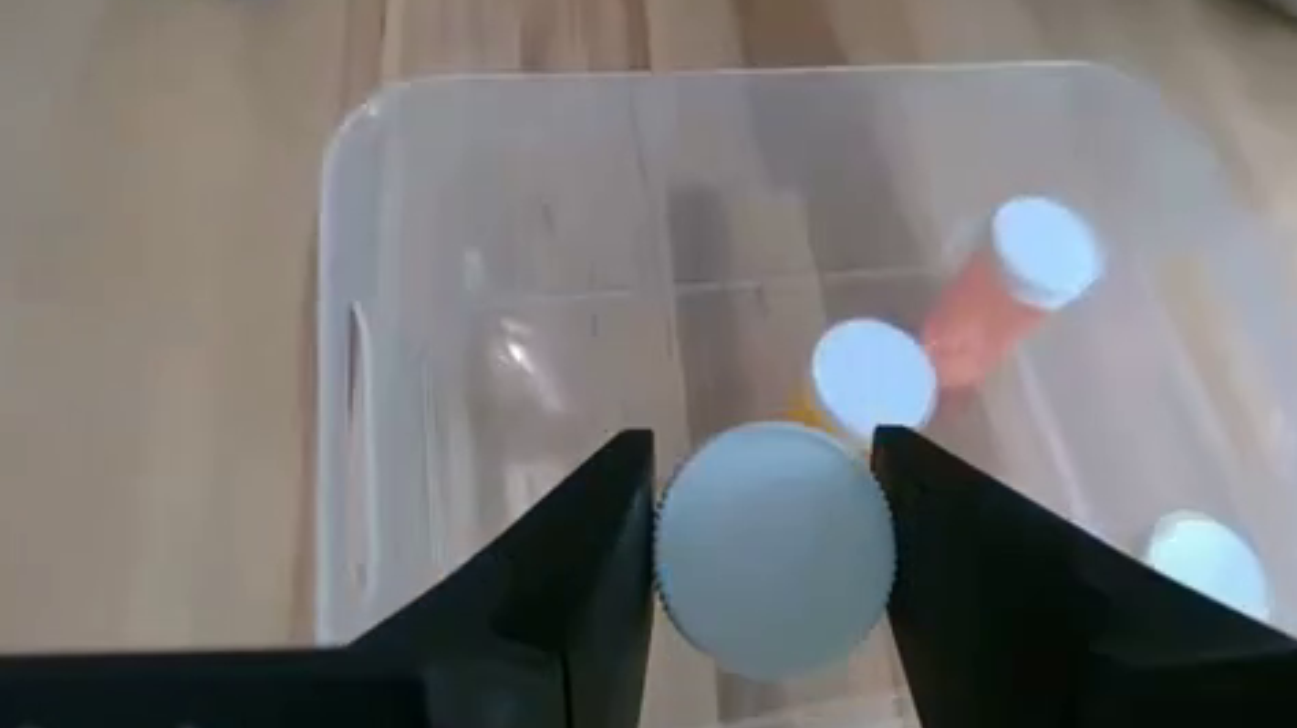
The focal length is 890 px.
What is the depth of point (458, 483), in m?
0.206
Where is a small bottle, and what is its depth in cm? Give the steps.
Pixel: (1035, 266)
Endpoints: (972, 255), (1034, 328)
Apparent span = sqrt((1034 - 972)**2 + (328 - 255)**2) = 96 px
True span ~ 2.2 cm
Distance = focal length * true span / apparent span = 890 * 2.2 / 96 = 20.4 cm
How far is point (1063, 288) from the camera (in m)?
0.194
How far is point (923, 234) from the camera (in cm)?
26.5
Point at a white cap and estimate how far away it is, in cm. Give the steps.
Pixel: (876, 390)
Endpoints: (812, 397), (930, 360)
Apparent span = sqrt((930 - 812)**2 + (397 - 360)**2) = 124 px
True span ~ 2.5 cm
Distance = focal length * true span / apparent span = 890 * 2.5 / 124 = 17.9 cm
